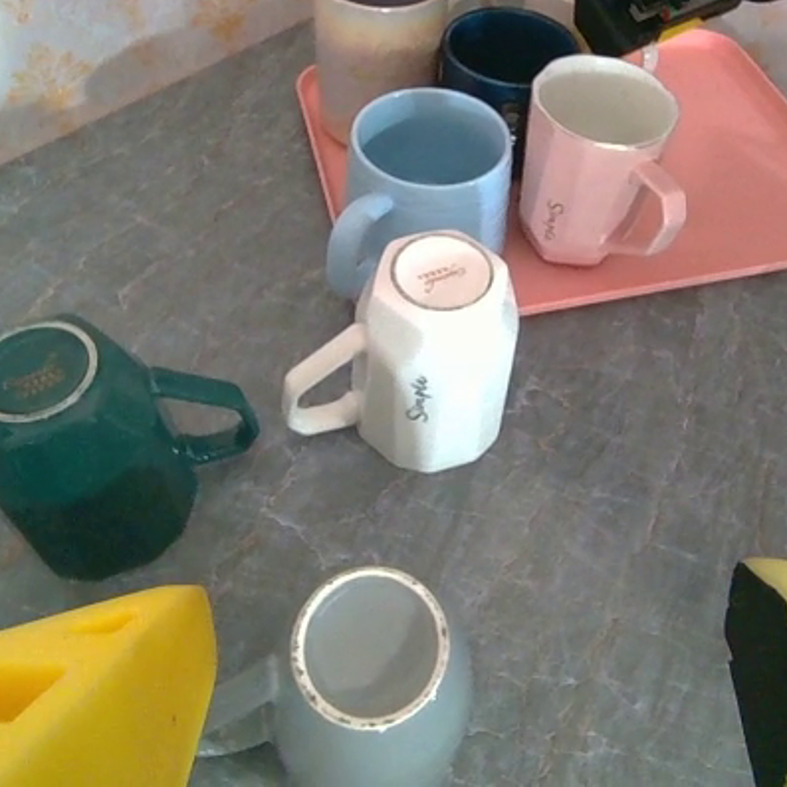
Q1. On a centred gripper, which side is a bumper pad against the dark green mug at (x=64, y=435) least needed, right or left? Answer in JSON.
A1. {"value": "right"}

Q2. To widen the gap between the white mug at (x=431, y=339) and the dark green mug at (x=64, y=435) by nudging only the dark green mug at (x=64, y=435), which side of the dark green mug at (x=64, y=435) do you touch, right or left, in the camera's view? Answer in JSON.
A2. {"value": "right"}

